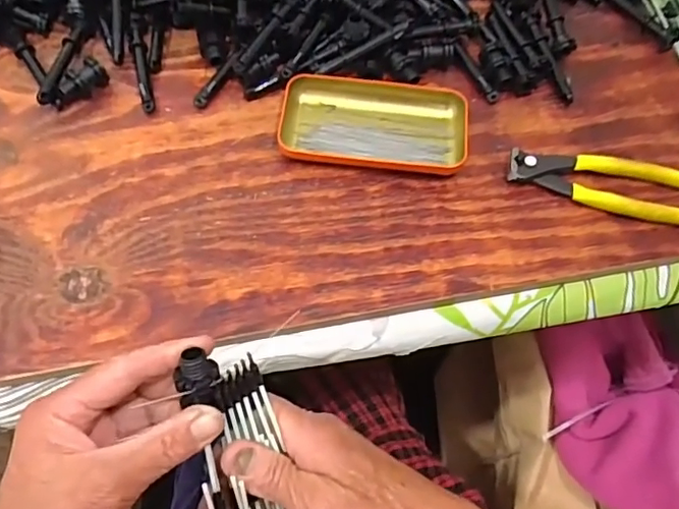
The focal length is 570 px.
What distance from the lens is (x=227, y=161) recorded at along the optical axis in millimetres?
445

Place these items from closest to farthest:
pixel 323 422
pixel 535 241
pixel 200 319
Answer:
pixel 323 422
pixel 200 319
pixel 535 241

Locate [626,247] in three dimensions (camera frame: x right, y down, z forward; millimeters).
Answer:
(214, -5, 425)

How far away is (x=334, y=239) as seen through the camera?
16.36 inches

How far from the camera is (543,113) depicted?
1.594 ft

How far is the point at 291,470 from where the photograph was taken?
30.1cm

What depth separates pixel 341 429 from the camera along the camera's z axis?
31.5cm

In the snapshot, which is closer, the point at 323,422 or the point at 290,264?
the point at 323,422

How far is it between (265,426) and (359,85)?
29.2 cm

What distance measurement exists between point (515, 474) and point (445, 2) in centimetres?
55.4

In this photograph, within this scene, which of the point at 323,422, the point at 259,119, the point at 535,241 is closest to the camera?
the point at 323,422

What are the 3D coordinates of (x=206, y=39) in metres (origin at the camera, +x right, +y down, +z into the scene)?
(-0.113, -0.182, 0.481)

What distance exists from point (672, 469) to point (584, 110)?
0.42 metres

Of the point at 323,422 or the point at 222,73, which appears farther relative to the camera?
the point at 222,73

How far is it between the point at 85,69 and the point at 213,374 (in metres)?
0.30

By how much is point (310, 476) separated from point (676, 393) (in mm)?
598

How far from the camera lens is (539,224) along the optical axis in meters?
0.43

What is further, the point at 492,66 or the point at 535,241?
the point at 492,66

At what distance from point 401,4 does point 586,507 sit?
24.18 inches

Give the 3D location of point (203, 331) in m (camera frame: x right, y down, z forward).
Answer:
(-0.091, 0.051, 0.377)

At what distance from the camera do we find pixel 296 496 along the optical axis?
0.29 meters

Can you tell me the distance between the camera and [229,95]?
0.48m

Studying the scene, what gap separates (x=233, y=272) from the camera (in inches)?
15.78
